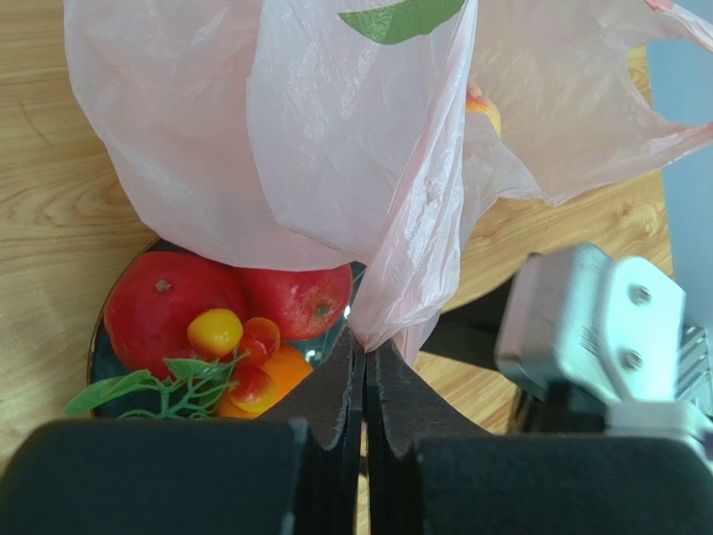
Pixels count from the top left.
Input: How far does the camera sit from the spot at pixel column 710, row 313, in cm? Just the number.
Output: 72.3
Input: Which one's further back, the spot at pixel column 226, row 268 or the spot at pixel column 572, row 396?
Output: spot at pixel column 226, row 268
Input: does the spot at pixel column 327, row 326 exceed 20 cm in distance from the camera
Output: yes
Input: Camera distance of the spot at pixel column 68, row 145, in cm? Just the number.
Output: 29.3
